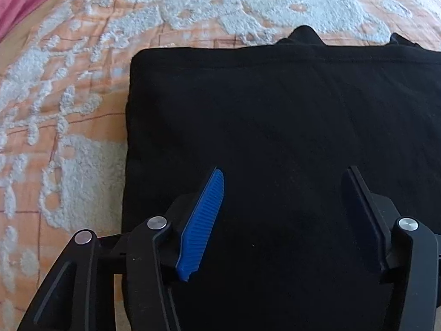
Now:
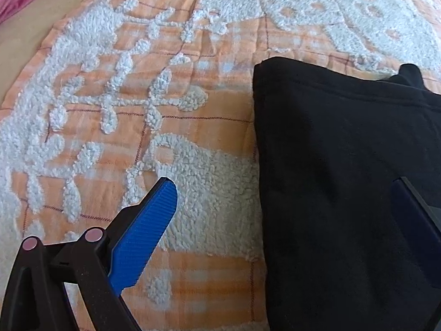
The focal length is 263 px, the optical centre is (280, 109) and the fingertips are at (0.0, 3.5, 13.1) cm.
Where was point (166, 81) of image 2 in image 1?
[71, 94]
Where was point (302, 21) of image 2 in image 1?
[198, 18]
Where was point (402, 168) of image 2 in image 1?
[281, 126]
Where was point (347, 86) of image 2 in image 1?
[217, 58]
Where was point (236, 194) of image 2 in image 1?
[119, 175]
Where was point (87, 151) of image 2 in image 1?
[19, 162]
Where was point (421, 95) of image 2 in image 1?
[311, 50]
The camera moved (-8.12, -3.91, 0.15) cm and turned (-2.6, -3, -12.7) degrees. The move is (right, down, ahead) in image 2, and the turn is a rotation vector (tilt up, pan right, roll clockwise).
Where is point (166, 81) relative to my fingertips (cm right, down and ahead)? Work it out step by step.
Same point in image 1: (71, 94)
Lens distortion: too large to triangulate
Depth ≈ 18.7 cm
Right of the camera ≈ -8.7 cm
Down from the camera ≈ -2.2 cm
Offset = (right, down, depth) - fingertips = (-8.7, -2.2, 18.7) - (0.0, 3.5, 13.1) = (-8.7, -5.7, 5.6) cm
Is that point where the fingertips would close? no
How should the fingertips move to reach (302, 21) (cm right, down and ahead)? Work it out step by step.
Same point in image 1: (198, 18)
Lens distortion: too large to triangulate
Depth ≈ 28.6 cm
Right of the camera ≈ 2.5 cm
Down from the camera ≈ -10.0 cm
Offset = (right, down, depth) - fingertips = (2.5, -10.0, 28.6) - (0.0, 3.5, 13.1) = (2.5, -13.5, 15.5) cm
Is that point where the fingertips would close? no
